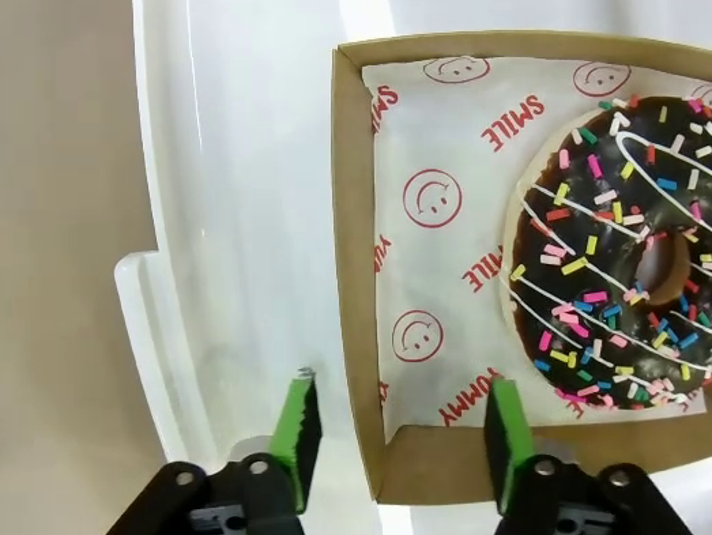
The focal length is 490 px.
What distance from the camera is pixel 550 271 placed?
4.62 inches

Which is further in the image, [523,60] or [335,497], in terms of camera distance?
[335,497]

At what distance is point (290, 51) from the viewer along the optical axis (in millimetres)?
139

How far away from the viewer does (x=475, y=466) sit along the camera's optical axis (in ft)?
0.50

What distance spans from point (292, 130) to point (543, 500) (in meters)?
0.12

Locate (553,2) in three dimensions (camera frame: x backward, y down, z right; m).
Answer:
(-0.128, -0.082, 0.060)

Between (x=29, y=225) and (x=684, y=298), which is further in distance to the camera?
(x=29, y=225)

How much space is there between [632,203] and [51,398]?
0.23 metres

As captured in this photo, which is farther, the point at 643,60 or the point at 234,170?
the point at 234,170

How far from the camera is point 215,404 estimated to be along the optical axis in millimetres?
158

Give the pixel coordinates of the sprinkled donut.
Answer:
[647,253]

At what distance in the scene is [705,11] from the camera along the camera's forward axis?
122 millimetres

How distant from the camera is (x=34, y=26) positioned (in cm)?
14.6

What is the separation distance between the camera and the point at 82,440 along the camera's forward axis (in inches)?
7.63

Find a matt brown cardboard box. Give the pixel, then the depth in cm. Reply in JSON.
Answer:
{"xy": [349, 267], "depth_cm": 13.4}

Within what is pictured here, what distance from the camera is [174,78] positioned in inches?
5.38

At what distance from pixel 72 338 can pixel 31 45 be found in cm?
11.8

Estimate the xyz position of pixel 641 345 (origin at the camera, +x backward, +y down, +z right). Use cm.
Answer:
(-11.7, 2.1, 7.7)

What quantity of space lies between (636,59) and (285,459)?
145 mm
